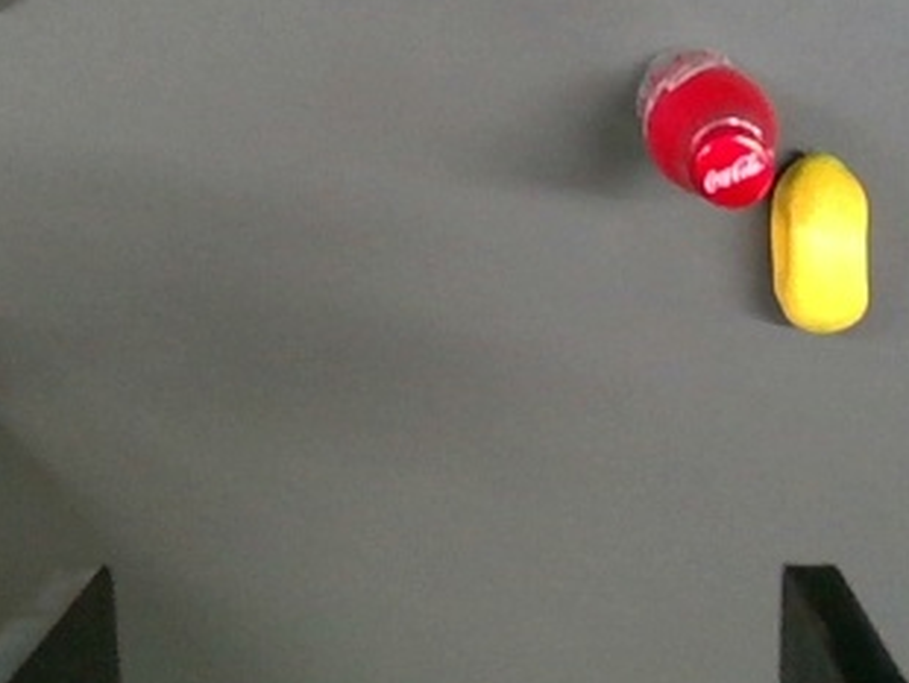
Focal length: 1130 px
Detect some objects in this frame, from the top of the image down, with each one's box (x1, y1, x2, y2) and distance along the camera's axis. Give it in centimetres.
red Coca-Cola bottle: [636, 50, 780, 208]; 38.9 cm
yellow sponge: [771, 155, 868, 334]; 50.3 cm

